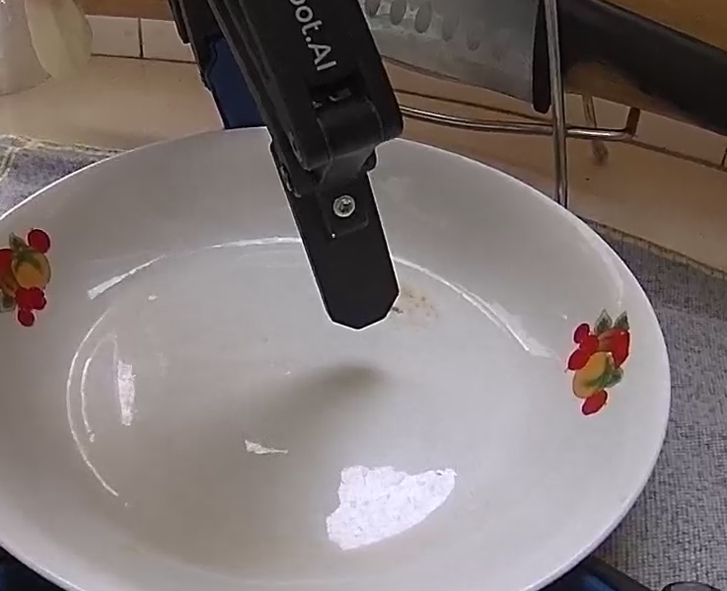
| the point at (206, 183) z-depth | 230 millimeters |
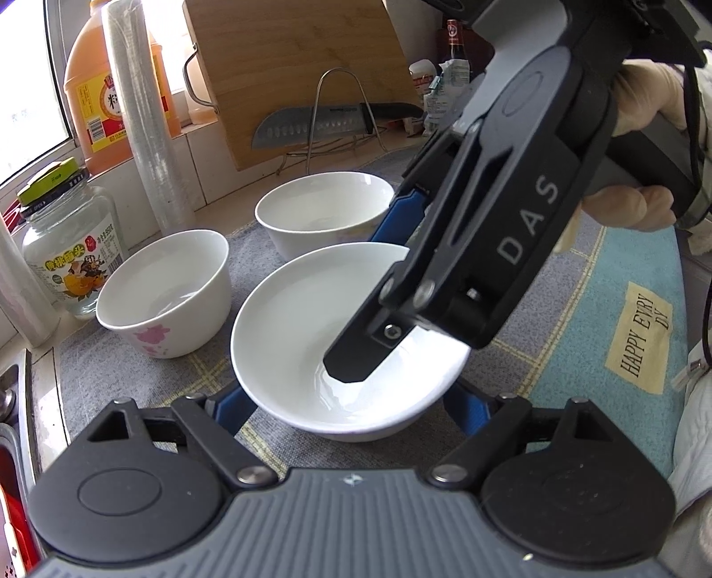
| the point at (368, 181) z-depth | 281 millimeters |
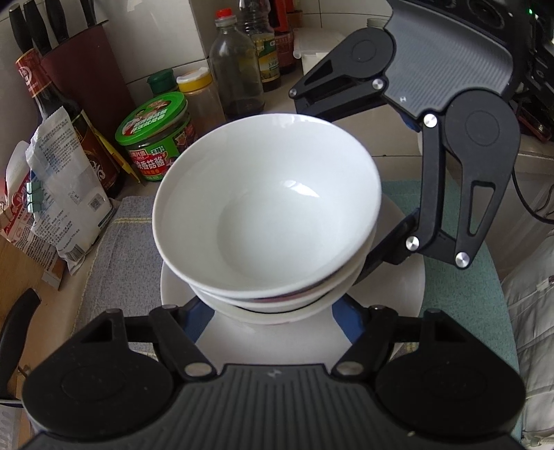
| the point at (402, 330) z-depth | 89 millimeters |
